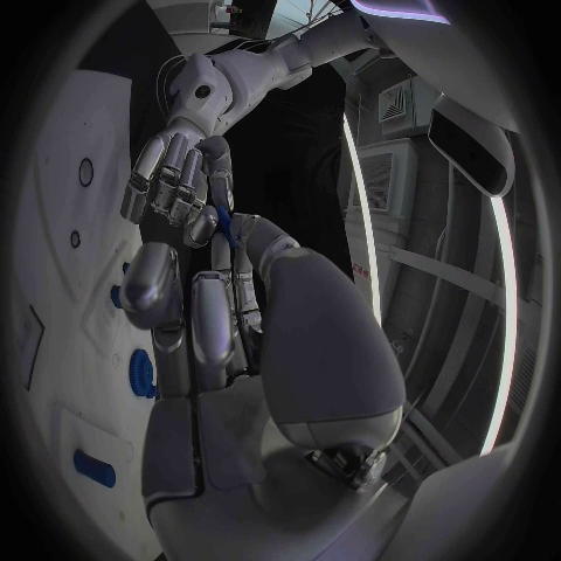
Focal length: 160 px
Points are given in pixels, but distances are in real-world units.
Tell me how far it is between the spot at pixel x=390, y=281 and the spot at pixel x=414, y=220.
779mm
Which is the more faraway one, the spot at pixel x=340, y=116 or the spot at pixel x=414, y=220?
the spot at pixel x=414, y=220
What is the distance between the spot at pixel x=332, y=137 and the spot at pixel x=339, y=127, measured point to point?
135mm
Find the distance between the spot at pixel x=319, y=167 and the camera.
1101mm
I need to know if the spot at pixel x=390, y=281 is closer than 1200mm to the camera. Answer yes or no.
no
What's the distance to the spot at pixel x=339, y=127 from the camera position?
1087mm
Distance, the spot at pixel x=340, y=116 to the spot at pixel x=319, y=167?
538mm
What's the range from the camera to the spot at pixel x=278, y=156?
949mm
